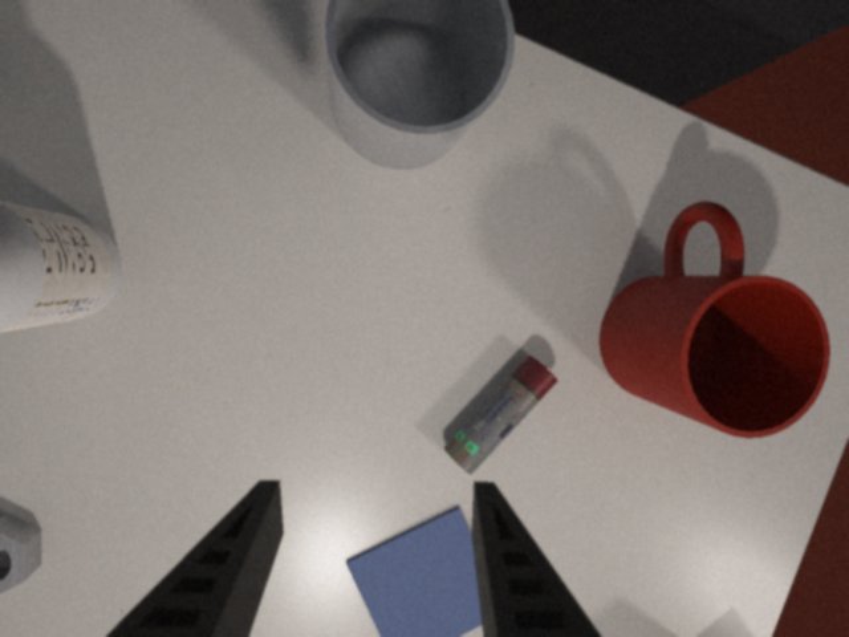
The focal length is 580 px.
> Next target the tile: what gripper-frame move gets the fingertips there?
1.0 centimeters to the right, 15.5 centimeters down and 15.0 centimeters forward
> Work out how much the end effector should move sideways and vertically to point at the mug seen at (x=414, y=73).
0.6 centimeters to the right and 11.4 centimeters up
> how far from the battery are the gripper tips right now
roughly 17.9 centimeters
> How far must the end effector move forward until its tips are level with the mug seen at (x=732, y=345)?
roughly 18.8 centimeters
